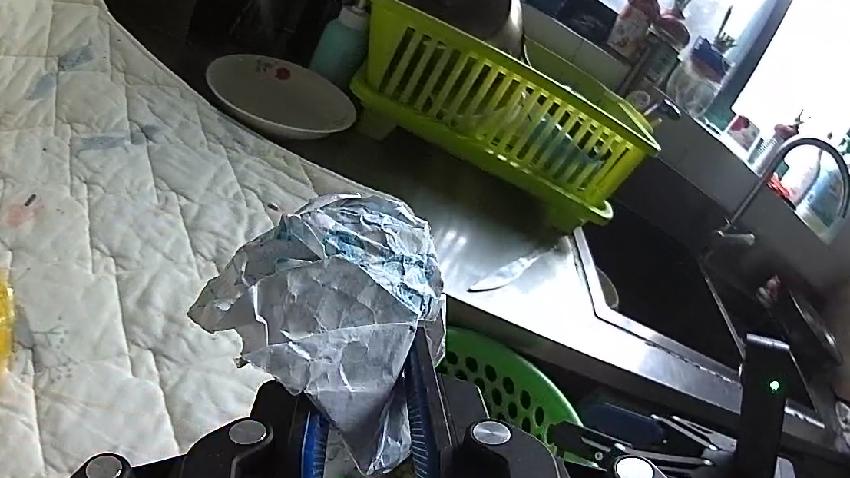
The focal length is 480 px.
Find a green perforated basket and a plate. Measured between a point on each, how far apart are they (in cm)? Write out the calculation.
Green perforated basket: at (517, 392), depth ≈ 44.1 cm
Plate: at (279, 97), depth ≈ 57.2 cm
Gap across the image ≈ 41.9 cm
Depth gap = 57.2 − 44.1 = 13.1 cm
Straight-line distance = √(gap across the image² + depth gap²) = √(41.9² + 13.1²) = 43.9 cm
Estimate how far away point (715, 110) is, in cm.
84.0
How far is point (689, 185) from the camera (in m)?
0.837
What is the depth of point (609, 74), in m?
0.778
